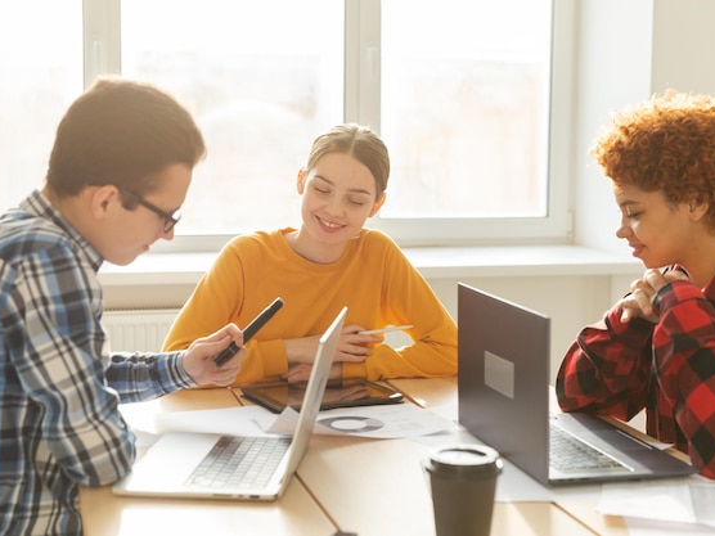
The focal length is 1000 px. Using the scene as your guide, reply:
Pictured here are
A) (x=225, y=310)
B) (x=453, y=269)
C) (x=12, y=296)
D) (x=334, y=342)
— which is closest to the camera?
(x=12, y=296)

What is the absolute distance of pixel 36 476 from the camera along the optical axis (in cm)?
130

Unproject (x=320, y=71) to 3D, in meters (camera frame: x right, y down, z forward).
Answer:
(-0.12, -0.66, 3.38)

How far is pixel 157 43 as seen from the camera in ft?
10.6

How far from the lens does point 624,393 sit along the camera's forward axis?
6.00 feet

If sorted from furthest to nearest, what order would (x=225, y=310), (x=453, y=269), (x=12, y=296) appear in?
1. (x=453, y=269)
2. (x=225, y=310)
3. (x=12, y=296)

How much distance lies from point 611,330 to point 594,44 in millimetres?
1905

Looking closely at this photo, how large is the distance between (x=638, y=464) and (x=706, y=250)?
487 millimetres

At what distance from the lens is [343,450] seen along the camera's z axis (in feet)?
5.04

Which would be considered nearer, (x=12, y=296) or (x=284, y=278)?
(x=12, y=296)

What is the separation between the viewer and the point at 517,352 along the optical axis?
141 centimetres

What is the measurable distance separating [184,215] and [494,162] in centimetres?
111

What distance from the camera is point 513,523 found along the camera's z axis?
1228 mm

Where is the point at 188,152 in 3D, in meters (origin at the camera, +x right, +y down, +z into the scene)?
(-0.24, -0.17, 1.43)

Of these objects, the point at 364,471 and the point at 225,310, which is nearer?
the point at 364,471

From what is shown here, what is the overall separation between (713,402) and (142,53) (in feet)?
7.59

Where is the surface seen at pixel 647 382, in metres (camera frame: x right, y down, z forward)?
(0.54, 0.21, 1.85)

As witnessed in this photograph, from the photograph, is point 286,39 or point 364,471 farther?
point 286,39

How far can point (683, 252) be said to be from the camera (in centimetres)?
176

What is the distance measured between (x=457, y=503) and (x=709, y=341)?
2.09 feet

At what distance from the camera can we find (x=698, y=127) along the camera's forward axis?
1.70 m

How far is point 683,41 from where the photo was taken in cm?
318

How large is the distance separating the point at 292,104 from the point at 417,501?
2.24 meters
